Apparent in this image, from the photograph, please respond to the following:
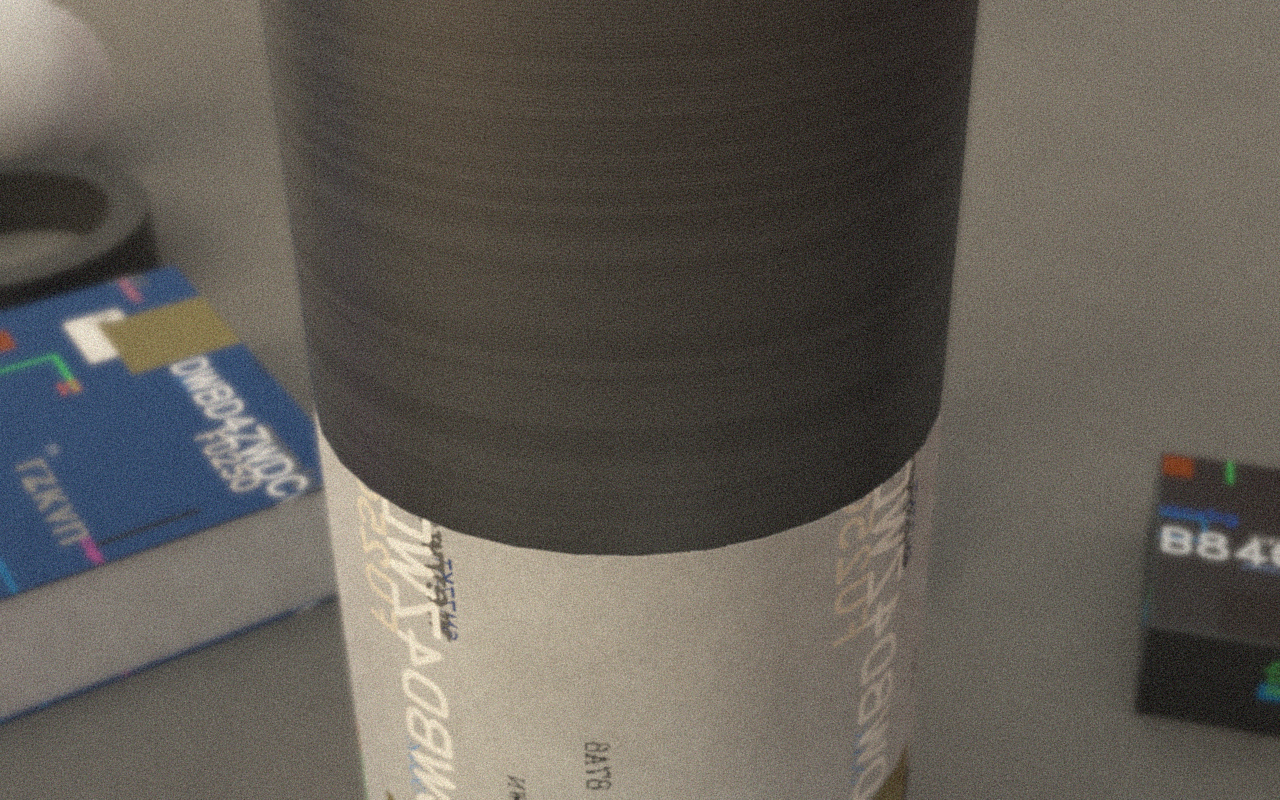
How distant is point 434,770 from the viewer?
0.783 feet

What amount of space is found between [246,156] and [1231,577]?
0.428m

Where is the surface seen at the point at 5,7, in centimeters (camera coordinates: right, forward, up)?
(-23.5, 63.9, 14.5)

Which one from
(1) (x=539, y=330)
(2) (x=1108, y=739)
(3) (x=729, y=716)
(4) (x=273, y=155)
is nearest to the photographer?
(1) (x=539, y=330)

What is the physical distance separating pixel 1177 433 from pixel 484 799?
32.9cm

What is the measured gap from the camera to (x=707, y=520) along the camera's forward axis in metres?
0.206

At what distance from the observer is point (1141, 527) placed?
0.469 m

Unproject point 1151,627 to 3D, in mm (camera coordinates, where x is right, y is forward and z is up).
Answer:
(116, 392, -52)

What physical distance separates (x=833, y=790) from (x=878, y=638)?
24mm

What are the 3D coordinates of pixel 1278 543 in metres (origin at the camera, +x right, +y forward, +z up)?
(0.154, 0.416, -0.035)

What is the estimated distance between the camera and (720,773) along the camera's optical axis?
228 mm

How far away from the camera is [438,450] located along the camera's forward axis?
20.6 cm

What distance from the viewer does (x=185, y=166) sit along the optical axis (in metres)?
0.677

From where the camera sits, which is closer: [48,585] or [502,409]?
[502,409]

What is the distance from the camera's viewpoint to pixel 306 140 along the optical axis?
0.652ft

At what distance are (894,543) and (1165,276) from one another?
39.5 centimetres

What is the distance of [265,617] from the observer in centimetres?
44.0

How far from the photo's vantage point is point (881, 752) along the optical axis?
249 millimetres

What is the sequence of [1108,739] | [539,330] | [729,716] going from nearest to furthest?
[539,330] → [729,716] → [1108,739]

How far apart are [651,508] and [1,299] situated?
15.83 inches

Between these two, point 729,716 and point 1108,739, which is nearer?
point 729,716

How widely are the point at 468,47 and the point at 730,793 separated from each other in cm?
10.8

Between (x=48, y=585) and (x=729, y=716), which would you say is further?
(x=48, y=585)
